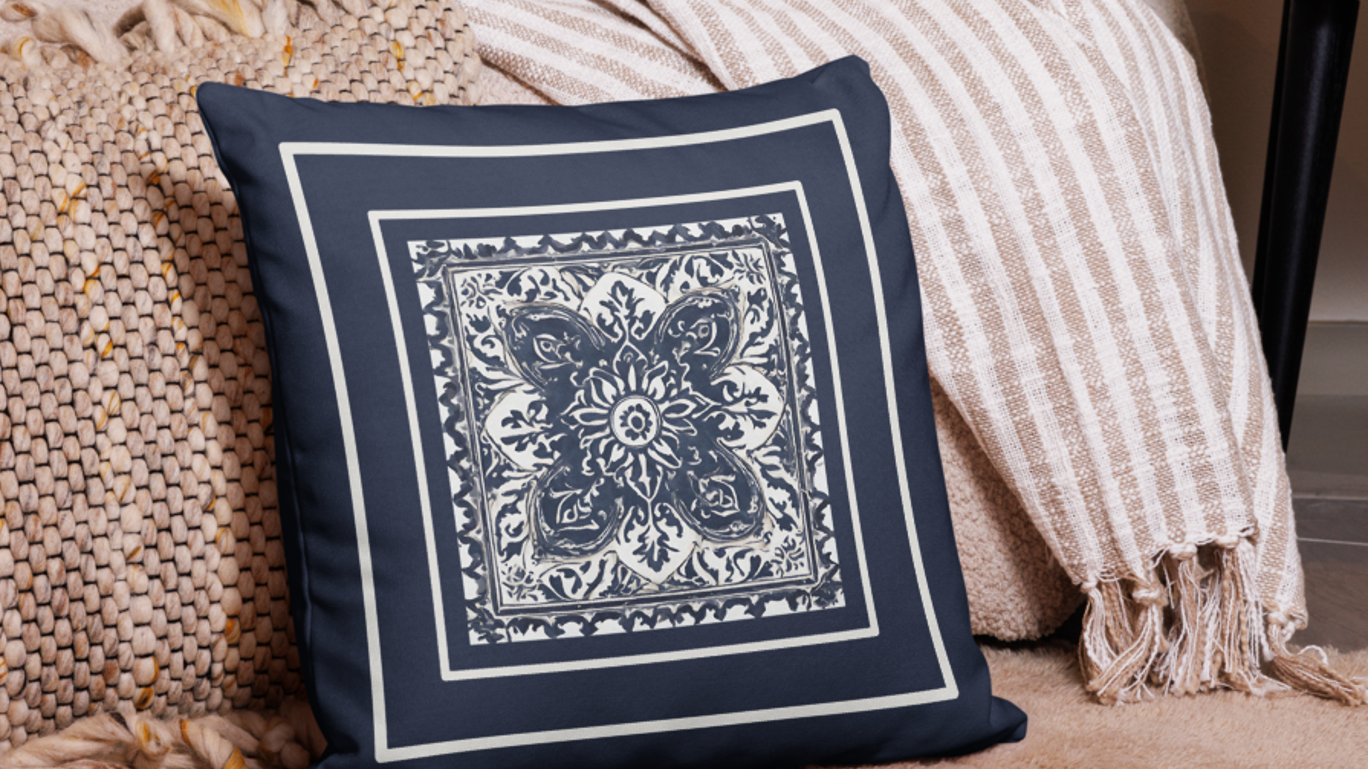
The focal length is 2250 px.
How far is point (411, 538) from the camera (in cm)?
123.1
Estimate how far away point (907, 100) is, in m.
1.491
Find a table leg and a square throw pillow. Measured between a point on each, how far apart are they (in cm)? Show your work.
Table leg: pixel (1298, 179), depth ≈ 180.9 cm
Square throw pillow: pixel (601, 444), depth ≈ 125.3 cm
Offset in the image plane ≈ 58.8 cm
Depth offset = 180.9 − 125.3 = 55.6 cm
Distance = √(offset in the image plane² + depth offset²) = √(58.8² + 55.6²) = 80.9 cm
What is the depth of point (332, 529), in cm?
123.9
